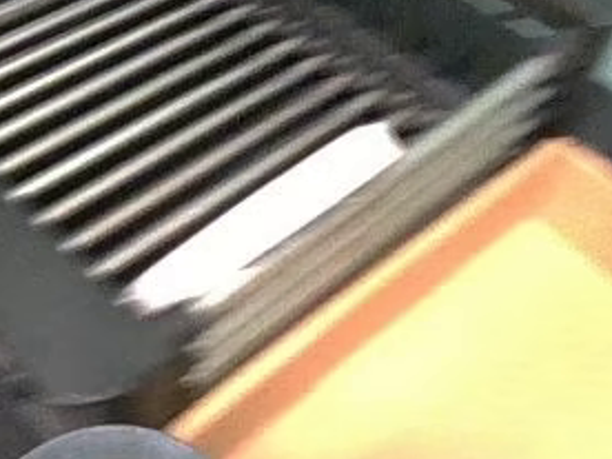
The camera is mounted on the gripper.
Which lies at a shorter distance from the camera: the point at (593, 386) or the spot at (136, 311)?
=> the spot at (136, 311)
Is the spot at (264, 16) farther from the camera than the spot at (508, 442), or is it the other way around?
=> the spot at (264, 16)
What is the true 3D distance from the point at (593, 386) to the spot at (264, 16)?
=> 225mm
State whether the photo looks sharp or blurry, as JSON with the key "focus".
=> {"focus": "blurry"}
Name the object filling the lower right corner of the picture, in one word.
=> Tray
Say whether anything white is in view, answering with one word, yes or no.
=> Yes
